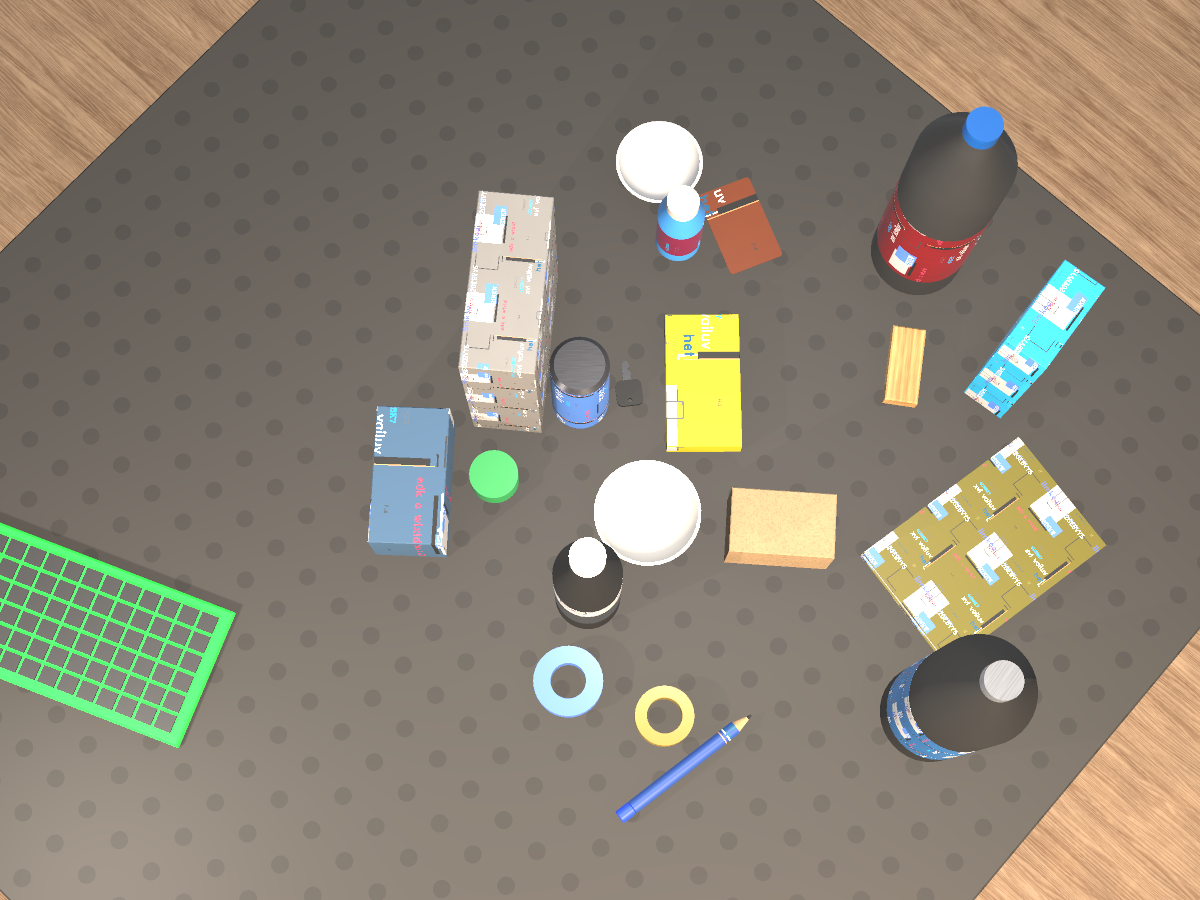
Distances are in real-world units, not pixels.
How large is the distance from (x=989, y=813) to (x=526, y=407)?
552 mm

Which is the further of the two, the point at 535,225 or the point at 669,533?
the point at 669,533

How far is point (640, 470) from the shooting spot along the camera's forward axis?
5.526 ft

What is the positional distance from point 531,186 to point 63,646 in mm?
613

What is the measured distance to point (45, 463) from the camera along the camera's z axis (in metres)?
1.700

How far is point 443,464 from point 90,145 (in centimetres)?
136.6

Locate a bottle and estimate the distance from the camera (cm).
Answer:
(680, 224), 166.3 cm

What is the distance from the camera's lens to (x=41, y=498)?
169.3 cm

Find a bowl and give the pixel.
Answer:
(658, 160)

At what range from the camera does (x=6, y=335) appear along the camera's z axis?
1.727 meters

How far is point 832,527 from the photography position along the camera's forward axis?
162.6 cm

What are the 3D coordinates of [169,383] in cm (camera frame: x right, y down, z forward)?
(-40.6, -6.3, 171.7)

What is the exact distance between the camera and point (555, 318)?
1.733 metres

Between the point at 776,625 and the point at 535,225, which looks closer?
the point at 535,225

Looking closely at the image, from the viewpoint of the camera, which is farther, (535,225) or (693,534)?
(693,534)

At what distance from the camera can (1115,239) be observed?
2725 mm

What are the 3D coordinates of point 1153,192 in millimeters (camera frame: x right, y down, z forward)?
(832, -387, 2742)

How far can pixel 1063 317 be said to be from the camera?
155.1 cm

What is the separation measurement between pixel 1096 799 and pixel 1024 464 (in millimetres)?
1023
